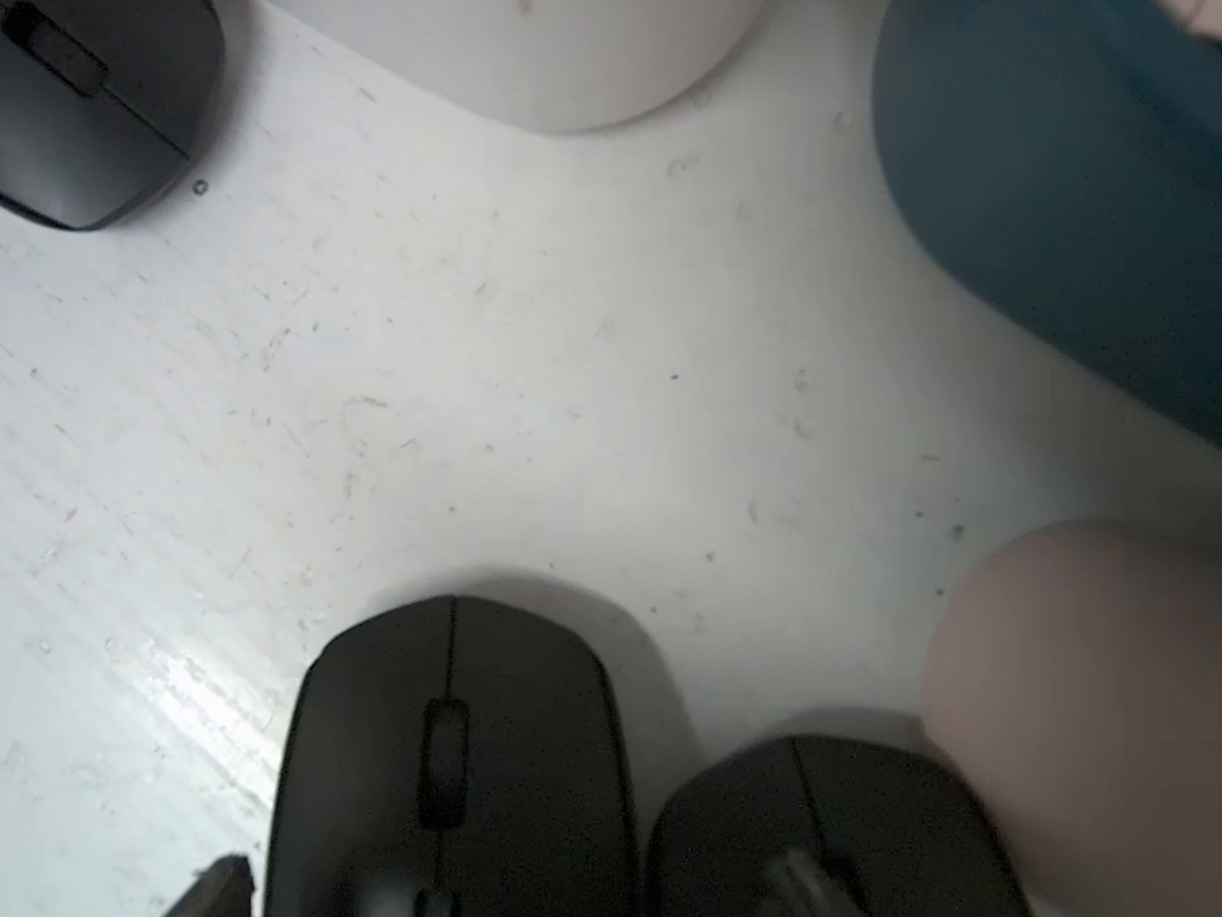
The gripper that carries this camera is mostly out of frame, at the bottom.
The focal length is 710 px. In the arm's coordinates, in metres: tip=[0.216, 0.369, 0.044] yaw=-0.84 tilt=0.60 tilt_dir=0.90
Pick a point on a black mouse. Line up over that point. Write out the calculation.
Black mouse: at (450, 829)
Spot straight below the gripper: (518, 879)
Gap right in the image ≈ -0.010 m
Gap up in the image ≈ 0.006 m
Image right, in the arm's axes = (cos(yaw), sin(yaw)) = (cos(-0.84), sin(-0.84)) = (0.667, -0.745)
Image up, in the arm's axes = (-sin(yaw), cos(yaw)) = (0.745, 0.667)
Move = gap right × image right + gap up × image up = -0.010 × (0.667, -0.745) + 0.006 × (0.745, 0.667) = (-0.002, 0.011) m
New position = tip + move = (0.216, 0.369) + (-0.002, 0.011) = (0.214, 0.380) m
Length of the move = √((-0.002)² + 0.011²) = 0.011 m
Lined up to begin with (within 0.02 m)? 0.011 < 0.02, so yes
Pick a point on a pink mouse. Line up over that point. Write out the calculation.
Pink mouse: at (1215, 738)
Spot straight below the gripper: (518, 879)
Gap right in the image ≈ 0.091 m
Gap up in the image ≈ 0.021 m
Image right, in the arm's axes = (cos(yaw), sin(yaw)) = (cos(-0.84), sin(-0.84)) = (0.667, -0.745)
Image up, in the arm's axes = (-sin(yaw), cos(yaw)) = (0.745, 0.667)
Move = gap right × image right + gap up × image up = 0.091 × (0.667, -0.745) + 0.021 × (0.745, 0.667) = (0.076, -0.054) m
New position = tip + move = (0.216, 0.369) + (0.076, -0.054) = (0.292, 0.315) m
Length of the move = √(0.076² + (-0.054)²) = 0.093 m
Lined up to begin with (within 0.02 m)? 0.093 ≥ 0.02, so no
